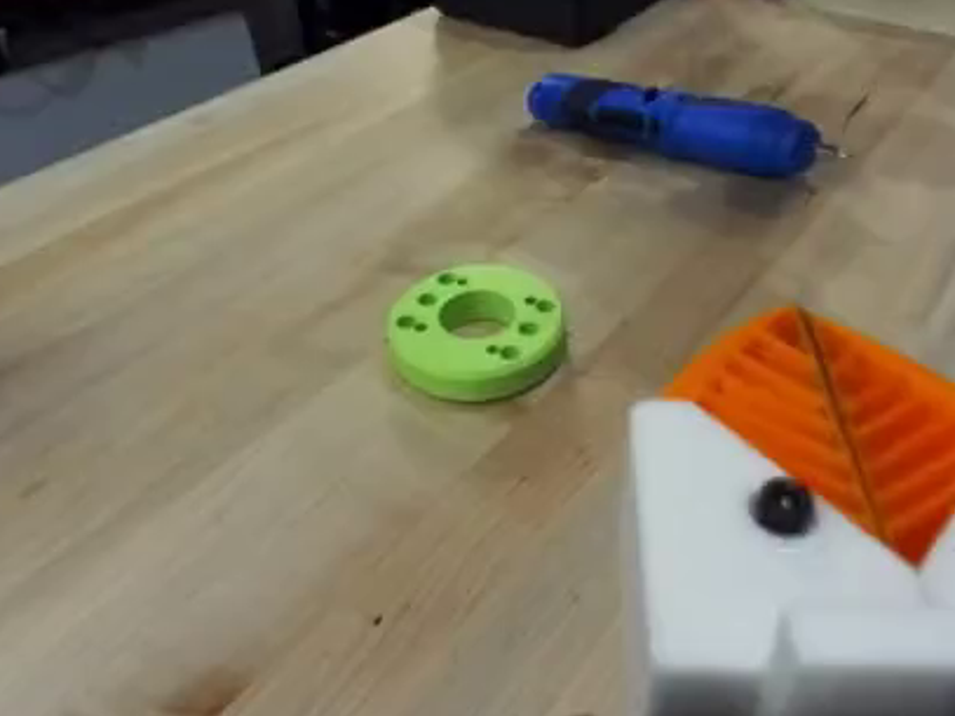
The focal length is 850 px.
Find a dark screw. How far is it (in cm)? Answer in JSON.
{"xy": [782, 498], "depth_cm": 13.5}
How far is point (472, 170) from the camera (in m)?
0.580
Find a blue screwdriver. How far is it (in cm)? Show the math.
Position in the image: (730, 134)
Edge pixels: (675, 157), (688, 95)
Apparent size = sqrt((688 - 675)**2 + (157 - 95)**2) = 63 px
Real size ~ 4.2 cm
Distance = focal length * real size / apparent size = 850 * 4.2 / 63 = 56.7 cm
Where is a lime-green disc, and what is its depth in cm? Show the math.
Position in the image: (475, 325)
Edge pixels: (388, 333), (564, 333)
Apparent size = 564 - 388 = 176 px
Real size ~ 8.6 cm
Distance = focal length * real size / apparent size = 850 * 8.6 / 176 = 41.5 cm
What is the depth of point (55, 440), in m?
0.384
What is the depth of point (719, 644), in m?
0.113
